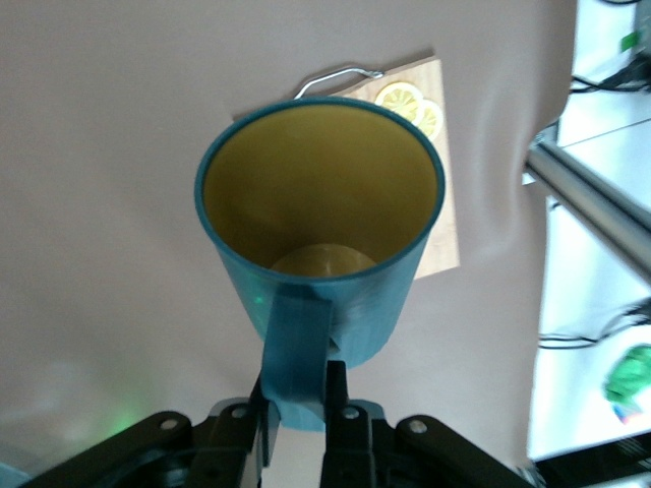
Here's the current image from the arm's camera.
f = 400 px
### Point to the cup.
(x=320, y=234)

